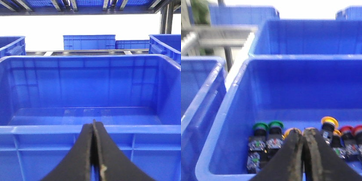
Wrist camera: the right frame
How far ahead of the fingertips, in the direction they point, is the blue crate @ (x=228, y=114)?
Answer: 0.214 m from the fingertips.
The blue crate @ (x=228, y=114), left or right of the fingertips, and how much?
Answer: About 0.114 m left, I think.
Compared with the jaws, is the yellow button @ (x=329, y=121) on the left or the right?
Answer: That's right.
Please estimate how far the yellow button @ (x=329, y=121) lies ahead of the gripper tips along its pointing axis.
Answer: 0.319 m in the pointing direction.
